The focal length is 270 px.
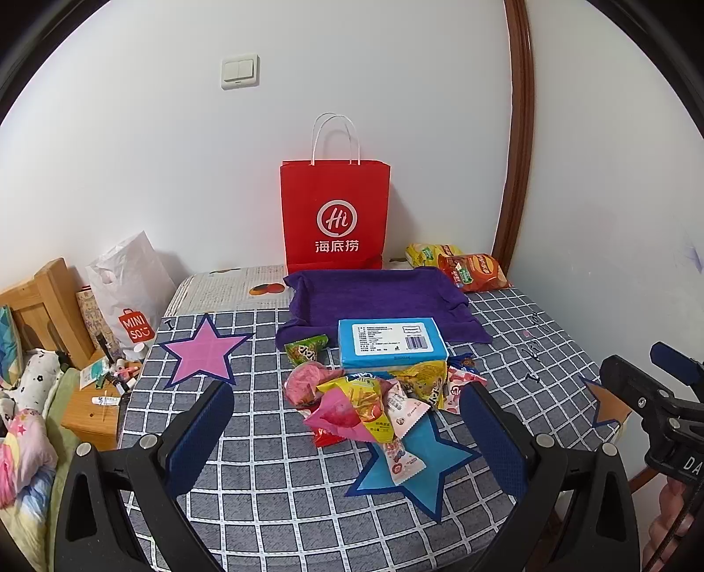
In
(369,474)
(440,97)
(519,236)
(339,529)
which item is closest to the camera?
(339,529)

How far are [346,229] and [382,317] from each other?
203 mm

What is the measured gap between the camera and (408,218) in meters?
0.715

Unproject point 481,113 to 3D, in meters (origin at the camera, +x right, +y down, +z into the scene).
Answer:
(0.388, -0.556, 0.561)

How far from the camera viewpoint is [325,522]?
8.52 inches

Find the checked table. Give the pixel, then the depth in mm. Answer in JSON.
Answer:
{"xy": [273, 484], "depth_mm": 249}

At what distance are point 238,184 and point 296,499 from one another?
63.4 cm

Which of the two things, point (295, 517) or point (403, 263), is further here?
point (403, 263)

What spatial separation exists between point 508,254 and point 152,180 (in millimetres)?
1092

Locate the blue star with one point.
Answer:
[432,463]

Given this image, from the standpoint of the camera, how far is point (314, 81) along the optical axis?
461 millimetres

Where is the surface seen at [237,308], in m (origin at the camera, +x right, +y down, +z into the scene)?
(-0.228, 0.006, 0.534)

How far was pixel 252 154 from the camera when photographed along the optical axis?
0.534 metres

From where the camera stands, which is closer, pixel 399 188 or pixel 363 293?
pixel 363 293

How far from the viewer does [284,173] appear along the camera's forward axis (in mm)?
470

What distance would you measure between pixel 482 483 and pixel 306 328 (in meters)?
0.348

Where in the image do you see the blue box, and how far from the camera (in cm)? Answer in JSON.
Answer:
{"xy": [392, 343], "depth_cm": 38.1}

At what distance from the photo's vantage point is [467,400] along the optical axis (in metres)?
0.100

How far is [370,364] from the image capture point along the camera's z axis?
363mm

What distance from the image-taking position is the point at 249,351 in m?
0.433
